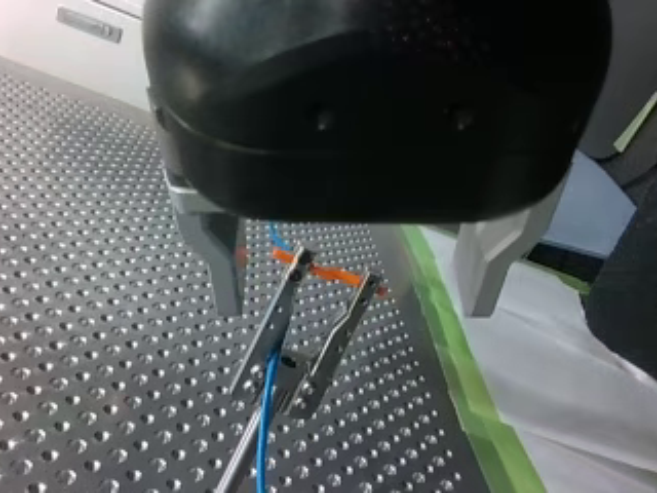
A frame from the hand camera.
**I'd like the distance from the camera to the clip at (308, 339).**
About 18.7 inches

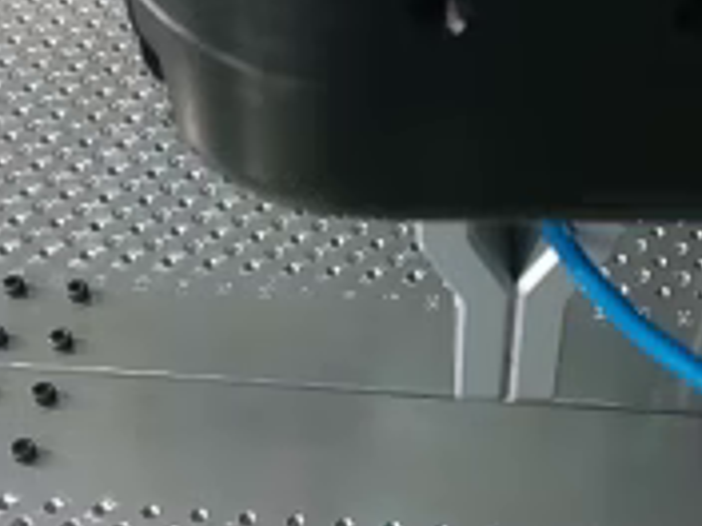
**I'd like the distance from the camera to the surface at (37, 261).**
About 23.5 inches

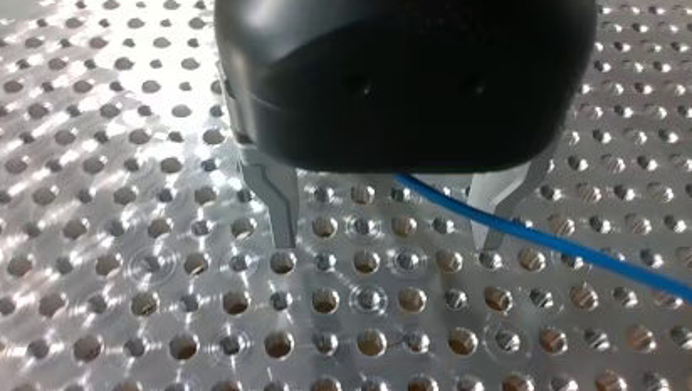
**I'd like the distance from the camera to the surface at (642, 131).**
About 8.3 inches

